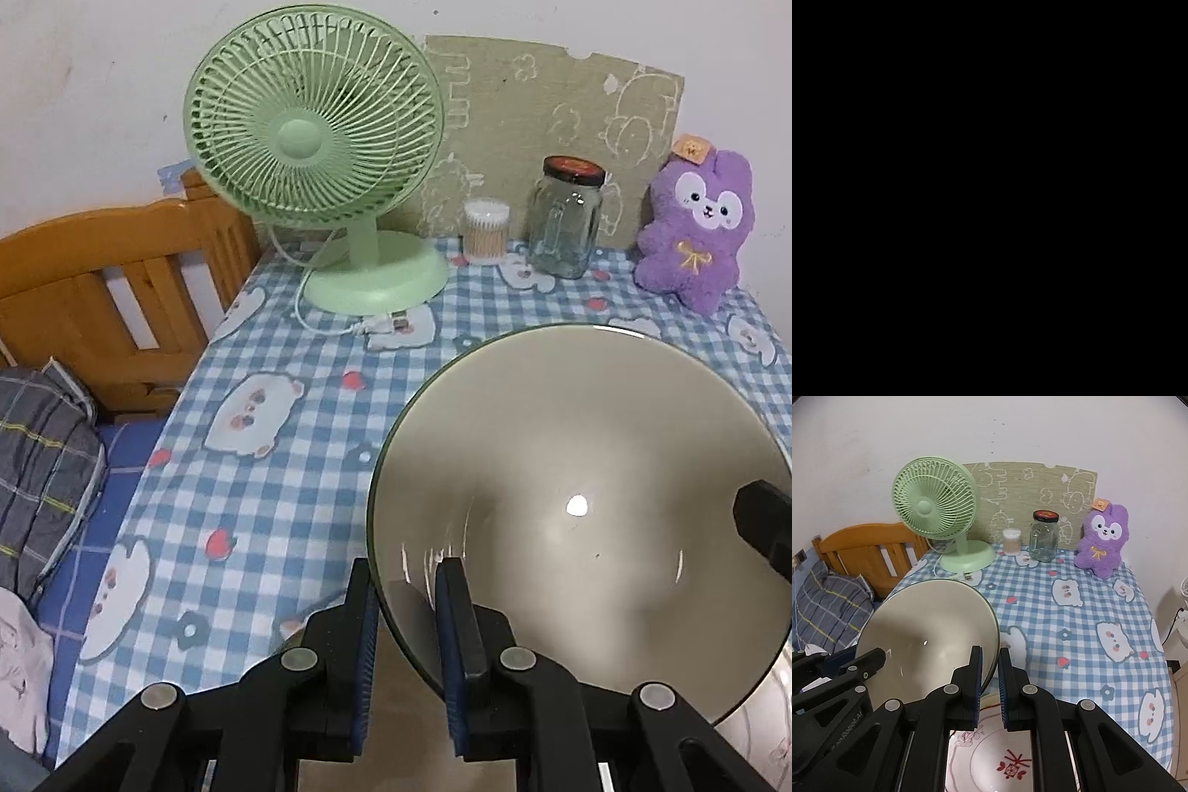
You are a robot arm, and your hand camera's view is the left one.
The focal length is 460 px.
**Question:** camera to the blue-and-white checked tabletop @ 265,481 distance pls
Answer in a sentence.
**Answer:** The camera sees the blue-and-white checked tabletop @ 265,481 at a depth of 34.3 cm.

**Question:** For the point at 83,131 and the point at 482,613, how much farther from the camera is the first? Answer in a sentence.
**Answer:** Subtracting the depth of the point at 482,613 from that of the point at 83,131 gives 38.4 cm.

**Question:** Tell me how far into the scene the point at 447,92 sits, measured from the camera. Answer in a sentence.
**Answer:** The estimated depth of the point at 447,92 from the camera is 46.0 cm.

**Question:** i need the depth for the point at 771,416
Answer in a sentence.
**Answer:** From the viewpoint of this photo, the point at 771,416 is 36.5 cm away.

**Question:** What is the distance between the camera and the point at 181,703? Answer in a sentence.
**Answer:** The point at 181,703 sits 5.6 cm from the camera.

